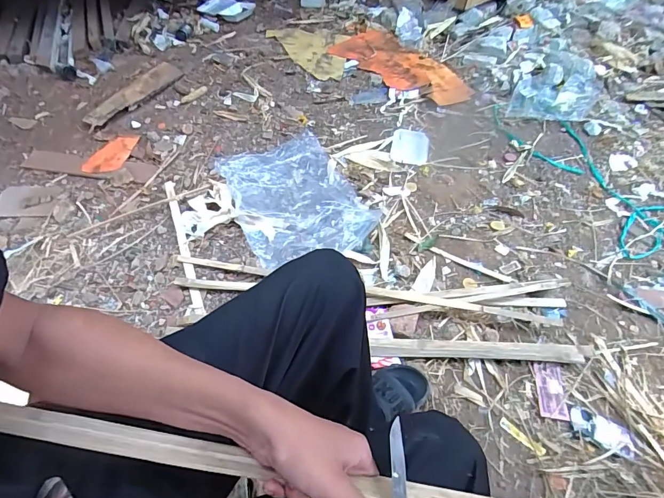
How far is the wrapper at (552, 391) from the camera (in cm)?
84.9
